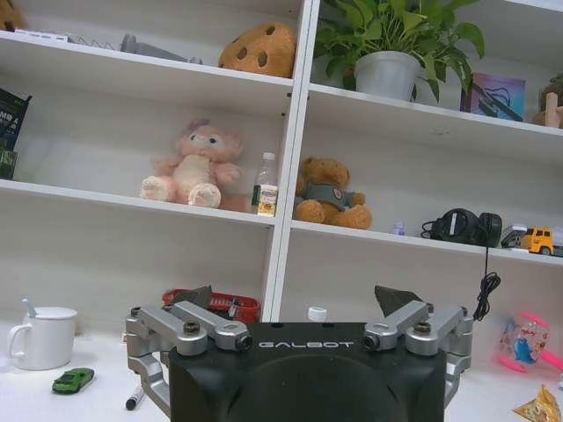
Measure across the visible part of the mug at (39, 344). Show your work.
Actual span: about 11.1 cm
Endpoints: (36, 370), (46, 306)
Apparent span = sqrt((46 - 36)^2 + (370 - 306)^2) = 65 px
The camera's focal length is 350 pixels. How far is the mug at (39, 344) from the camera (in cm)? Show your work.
Depth = focal length * actual span / apparent span = 350 * 11.1 / 65 = 59.8 cm
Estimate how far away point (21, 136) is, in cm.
98.9
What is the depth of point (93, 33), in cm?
102.0
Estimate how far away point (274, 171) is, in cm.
92.1
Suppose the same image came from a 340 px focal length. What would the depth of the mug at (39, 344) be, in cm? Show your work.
Depth = focal length * actual span / apparent span = 340 * 11.1 / 65 = 58.1 cm
